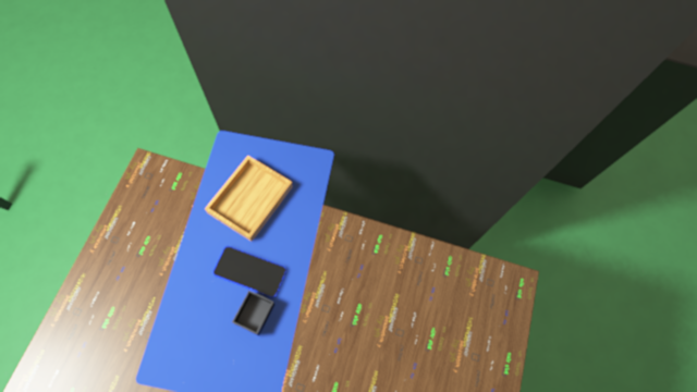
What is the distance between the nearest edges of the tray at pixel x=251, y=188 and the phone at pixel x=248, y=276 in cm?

2.8

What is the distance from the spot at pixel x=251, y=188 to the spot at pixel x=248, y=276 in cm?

21.1

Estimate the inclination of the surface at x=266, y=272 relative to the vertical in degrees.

90

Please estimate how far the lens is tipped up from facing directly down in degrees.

22

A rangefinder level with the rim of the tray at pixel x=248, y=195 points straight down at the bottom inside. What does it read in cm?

2.3

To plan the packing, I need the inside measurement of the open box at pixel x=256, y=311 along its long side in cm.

6.8

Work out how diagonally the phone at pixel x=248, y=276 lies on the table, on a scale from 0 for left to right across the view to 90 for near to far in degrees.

20

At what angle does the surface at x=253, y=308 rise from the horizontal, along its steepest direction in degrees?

1

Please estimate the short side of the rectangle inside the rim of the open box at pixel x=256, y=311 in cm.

5.4

